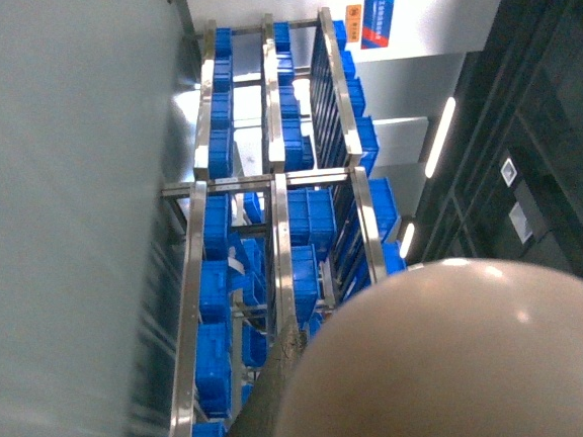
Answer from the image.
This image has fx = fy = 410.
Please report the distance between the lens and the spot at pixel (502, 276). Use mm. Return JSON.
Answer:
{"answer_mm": 76}
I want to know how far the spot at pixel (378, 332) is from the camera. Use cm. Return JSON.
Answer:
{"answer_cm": 7.4}
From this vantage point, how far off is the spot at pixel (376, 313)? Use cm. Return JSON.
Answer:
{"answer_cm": 7.7}
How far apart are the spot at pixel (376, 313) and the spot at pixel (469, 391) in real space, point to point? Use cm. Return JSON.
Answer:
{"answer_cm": 2.1}
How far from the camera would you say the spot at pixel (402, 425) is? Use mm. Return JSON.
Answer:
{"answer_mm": 62}
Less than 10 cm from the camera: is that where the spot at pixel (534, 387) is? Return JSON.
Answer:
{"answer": true}
